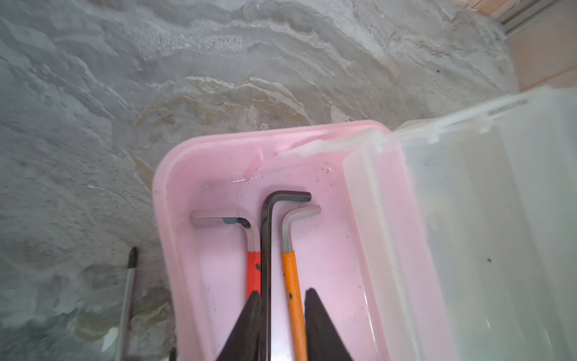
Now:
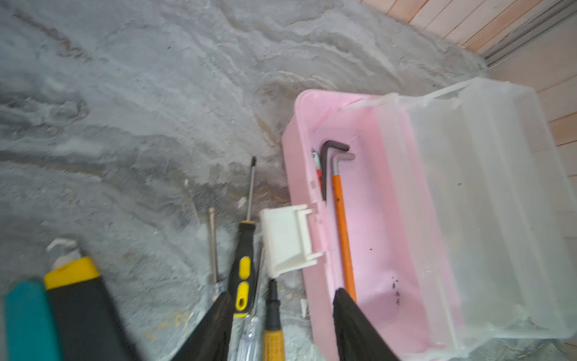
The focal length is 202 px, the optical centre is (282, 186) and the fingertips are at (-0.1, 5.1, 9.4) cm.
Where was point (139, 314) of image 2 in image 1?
out of view
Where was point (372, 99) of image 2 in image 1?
[331, 140]
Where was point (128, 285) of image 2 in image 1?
out of view
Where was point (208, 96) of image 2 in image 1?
[35, 144]
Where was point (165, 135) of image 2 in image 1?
out of view
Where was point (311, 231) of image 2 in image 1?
out of view
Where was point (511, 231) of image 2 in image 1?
out of view
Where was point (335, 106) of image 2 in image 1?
[267, 151]
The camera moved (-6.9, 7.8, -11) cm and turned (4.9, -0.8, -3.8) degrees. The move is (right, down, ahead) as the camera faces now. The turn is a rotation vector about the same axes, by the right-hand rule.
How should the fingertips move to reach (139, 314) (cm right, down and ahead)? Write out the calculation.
Match in image 1: out of view, so can't triangulate
Depth ≈ 18.2 cm
Right of the camera ≈ -12.9 cm
Down from the camera ≈ 10.8 cm
Offset = (right, down, depth) − fingertips = (-12.9, 10.8, 18.2) − (-0.1, 5.1, 9.4) = (-12.8, 5.7, 8.8) cm
Would closing now pinch that exact spot? no
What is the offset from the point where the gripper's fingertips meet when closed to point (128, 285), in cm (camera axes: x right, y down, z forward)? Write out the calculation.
Match in image 1: out of view, so can't triangulate
Depth ≈ 18.4 cm
Right of the camera ≈ -14.0 cm
Down from the camera ≈ 8.4 cm
Offset = (right, down, depth) − fingertips = (-14.0, 8.4, 18.4) − (-0.1, 5.1, 9.4) = (-13.9, 3.3, 9.0) cm
Would closing now pinch that exact spot? no
